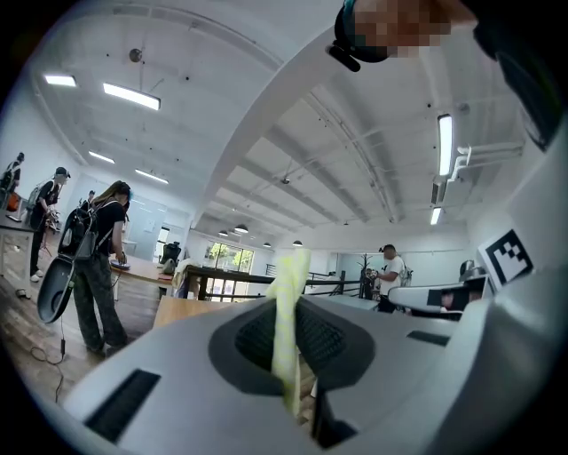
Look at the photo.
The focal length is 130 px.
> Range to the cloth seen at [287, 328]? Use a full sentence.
The cloth seen at [287, 328] has a depth from the camera of 0.08 metres.
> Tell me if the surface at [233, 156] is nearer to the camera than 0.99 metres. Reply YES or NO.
NO
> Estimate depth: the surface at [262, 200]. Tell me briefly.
The scene depth at the surface at [262, 200] is 5.31 metres.
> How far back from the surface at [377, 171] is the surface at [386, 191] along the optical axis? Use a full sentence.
With the surface at [377, 171] set to zero depth, the surface at [386, 191] sits at 0.50 metres.
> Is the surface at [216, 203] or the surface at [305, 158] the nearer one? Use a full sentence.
Of the two, the surface at [216, 203] and the surface at [305, 158], the one nearest the camera is the surface at [305, 158].
